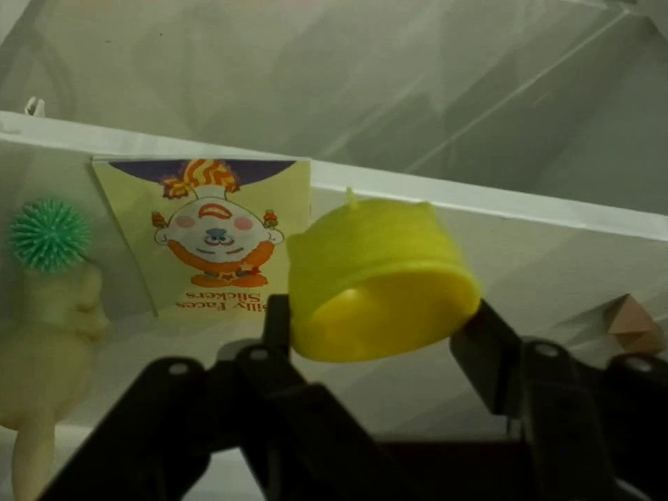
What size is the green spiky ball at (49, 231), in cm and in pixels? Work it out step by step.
Actual span ≈ 3.6 cm
Opposite edges: (49, 200), (49, 272)
Span in the image = 272 - 200 = 72 px
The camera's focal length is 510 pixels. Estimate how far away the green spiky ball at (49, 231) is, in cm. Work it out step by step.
Distance = focal length · actual span / span in the image = 510 · 3.6 / 72 = 25.5 cm
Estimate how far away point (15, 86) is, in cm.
53.8
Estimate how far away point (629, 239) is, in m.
0.284
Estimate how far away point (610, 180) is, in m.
0.537
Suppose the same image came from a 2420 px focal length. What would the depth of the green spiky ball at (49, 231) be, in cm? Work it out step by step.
Distance = focal length · actual span / span in the image = 2420 · 3.6 / 72 = 121.0 cm
